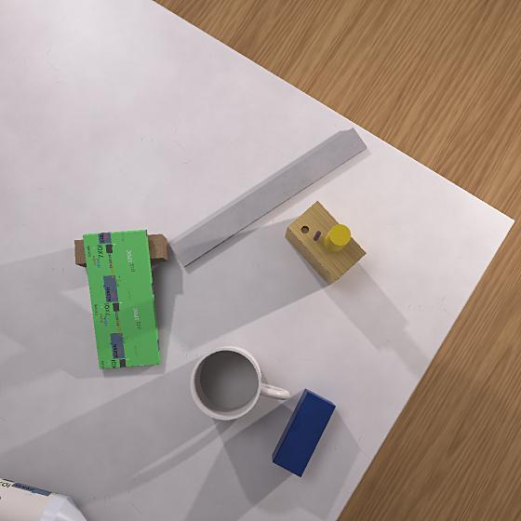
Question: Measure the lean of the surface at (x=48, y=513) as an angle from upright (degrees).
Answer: 51°

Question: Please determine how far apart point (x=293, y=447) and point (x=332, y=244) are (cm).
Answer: 25 cm

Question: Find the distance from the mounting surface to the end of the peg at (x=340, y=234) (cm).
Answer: 5 cm

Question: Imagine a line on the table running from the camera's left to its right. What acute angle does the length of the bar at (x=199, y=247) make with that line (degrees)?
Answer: 34°

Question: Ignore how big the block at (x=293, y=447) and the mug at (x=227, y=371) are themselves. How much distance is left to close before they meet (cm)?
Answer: 2 cm

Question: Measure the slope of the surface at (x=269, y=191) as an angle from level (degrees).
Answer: 0°

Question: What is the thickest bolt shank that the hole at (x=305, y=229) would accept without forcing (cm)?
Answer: 1 cm

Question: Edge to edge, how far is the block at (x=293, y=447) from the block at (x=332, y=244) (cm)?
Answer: 14 cm

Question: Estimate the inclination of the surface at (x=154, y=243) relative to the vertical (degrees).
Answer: 90°

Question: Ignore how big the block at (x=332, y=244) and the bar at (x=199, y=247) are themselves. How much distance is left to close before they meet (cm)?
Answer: 3 cm

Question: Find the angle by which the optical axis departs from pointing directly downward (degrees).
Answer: 7°

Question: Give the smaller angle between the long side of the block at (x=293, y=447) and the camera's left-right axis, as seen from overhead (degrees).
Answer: 63°

